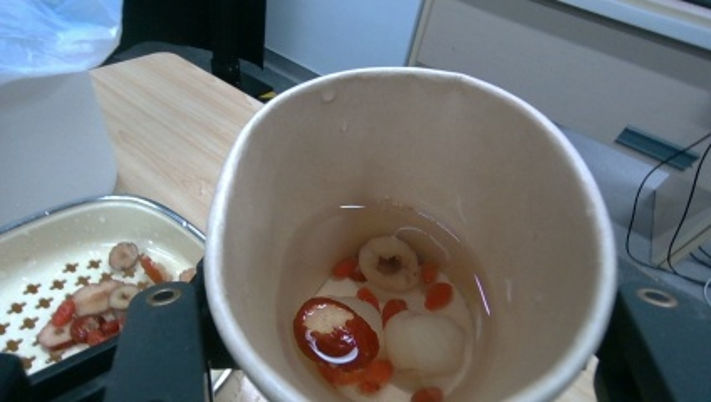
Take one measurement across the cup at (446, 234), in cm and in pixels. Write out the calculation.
True span: about 7.7 cm
Opposite edges: (208, 234), (611, 234)
Apparent span = 611 - 208 = 403 px
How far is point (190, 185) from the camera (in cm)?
40.3
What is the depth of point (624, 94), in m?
1.14
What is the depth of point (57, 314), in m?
0.17
